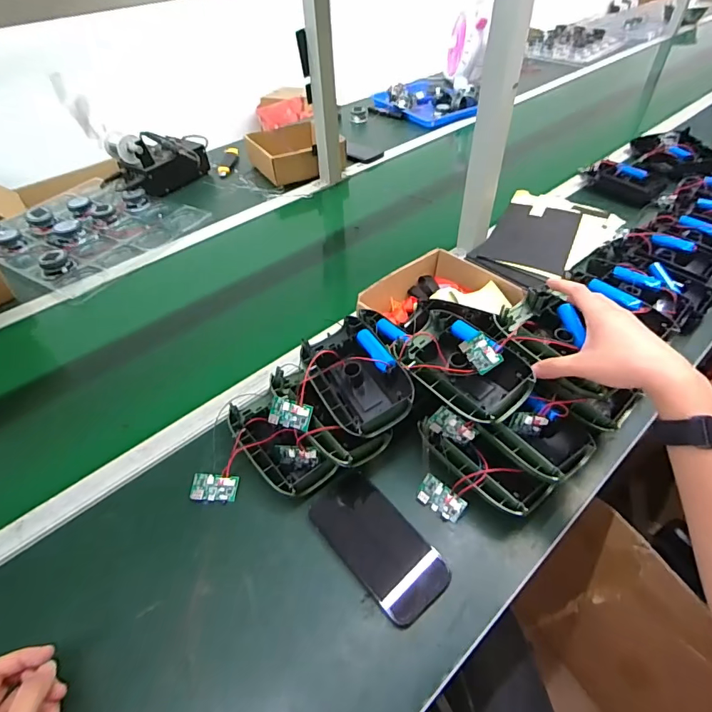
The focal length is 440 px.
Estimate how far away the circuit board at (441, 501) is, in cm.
51.1
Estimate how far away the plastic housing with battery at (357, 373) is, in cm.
53.3
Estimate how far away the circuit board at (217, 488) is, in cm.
53.6
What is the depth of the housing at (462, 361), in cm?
51.5
